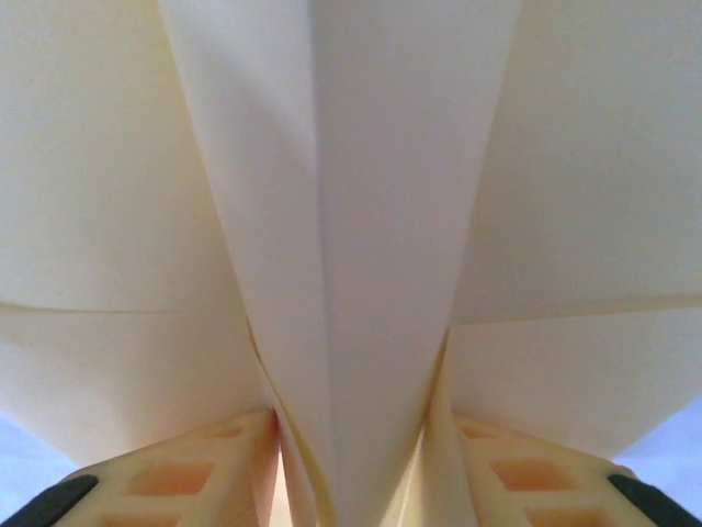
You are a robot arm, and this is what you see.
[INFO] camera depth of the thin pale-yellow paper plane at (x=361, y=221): 80 millimetres.
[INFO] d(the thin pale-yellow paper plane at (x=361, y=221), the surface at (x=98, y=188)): 51 millimetres.
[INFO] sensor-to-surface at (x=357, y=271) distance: 82 millimetres.
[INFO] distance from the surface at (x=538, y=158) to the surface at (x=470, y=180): 13 millimetres.
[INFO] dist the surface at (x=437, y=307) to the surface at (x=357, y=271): 19 millimetres.
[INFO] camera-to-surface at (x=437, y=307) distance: 87 millimetres.
